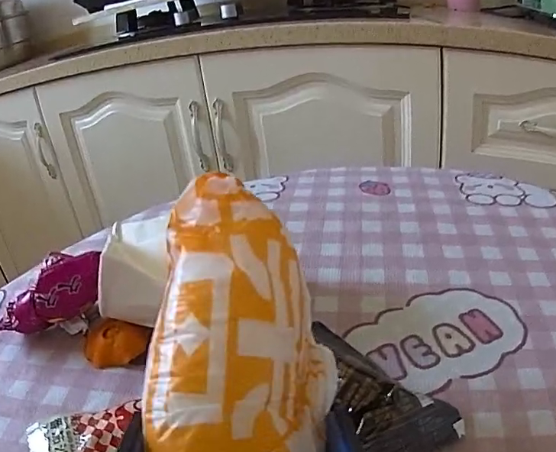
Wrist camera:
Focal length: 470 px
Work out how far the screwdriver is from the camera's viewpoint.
Can't see any screwdriver
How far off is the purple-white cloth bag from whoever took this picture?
Purple-white cloth bag not visible
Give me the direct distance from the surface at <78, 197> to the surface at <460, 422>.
1023 mm
